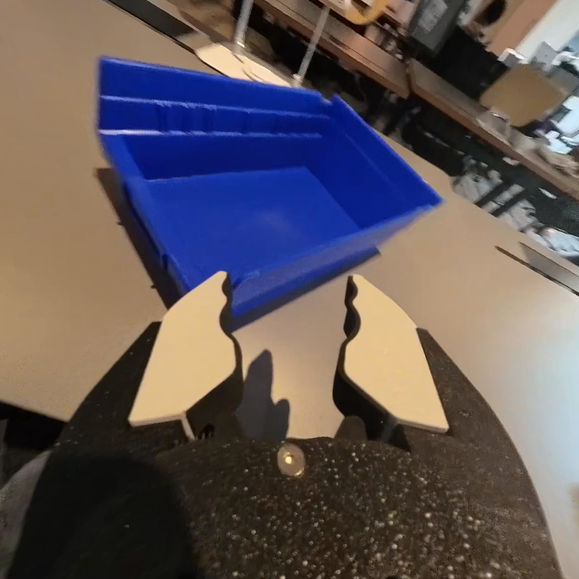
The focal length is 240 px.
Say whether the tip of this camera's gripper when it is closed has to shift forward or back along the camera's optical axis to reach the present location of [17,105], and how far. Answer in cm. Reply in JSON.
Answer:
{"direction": "forward", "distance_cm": 11.3}

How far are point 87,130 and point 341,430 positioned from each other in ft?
1.27

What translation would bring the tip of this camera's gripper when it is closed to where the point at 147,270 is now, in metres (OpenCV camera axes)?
(-0.127, -0.007, 0.076)

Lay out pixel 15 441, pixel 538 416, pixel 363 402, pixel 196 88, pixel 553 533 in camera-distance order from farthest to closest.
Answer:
pixel 538 416 → pixel 553 533 → pixel 196 88 → pixel 15 441 → pixel 363 402

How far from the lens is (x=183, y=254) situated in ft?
0.57

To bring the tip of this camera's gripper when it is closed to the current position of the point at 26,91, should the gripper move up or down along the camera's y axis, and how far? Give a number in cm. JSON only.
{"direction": "up", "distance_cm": 21.0}

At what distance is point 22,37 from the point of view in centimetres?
31.2

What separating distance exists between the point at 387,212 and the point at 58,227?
0.36m

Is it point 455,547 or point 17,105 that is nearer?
point 455,547

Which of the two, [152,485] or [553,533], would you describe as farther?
[553,533]

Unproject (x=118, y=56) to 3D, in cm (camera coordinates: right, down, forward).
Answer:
(-26.0, -35.4, 36.9)

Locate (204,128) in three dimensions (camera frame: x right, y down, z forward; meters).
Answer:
(-0.092, -0.174, 0.263)

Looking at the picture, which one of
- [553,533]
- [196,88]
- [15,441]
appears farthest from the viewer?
[553,533]

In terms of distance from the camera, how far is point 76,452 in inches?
2.07

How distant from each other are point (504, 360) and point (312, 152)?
0.42 metres

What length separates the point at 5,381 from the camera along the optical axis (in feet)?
0.49

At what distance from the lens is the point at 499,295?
46.0cm

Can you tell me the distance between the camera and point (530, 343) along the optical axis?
41.8cm

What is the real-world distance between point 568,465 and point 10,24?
0.92 metres

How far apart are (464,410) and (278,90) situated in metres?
0.35

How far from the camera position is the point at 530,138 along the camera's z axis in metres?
1.89

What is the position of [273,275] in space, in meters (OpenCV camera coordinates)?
(-0.011, -0.010, 0.169)

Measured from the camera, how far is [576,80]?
166.1cm

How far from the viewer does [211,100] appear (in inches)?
9.79

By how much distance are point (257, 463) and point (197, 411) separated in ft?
0.08

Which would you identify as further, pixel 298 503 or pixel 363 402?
pixel 363 402

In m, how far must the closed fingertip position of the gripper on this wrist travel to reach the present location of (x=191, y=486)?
0.11
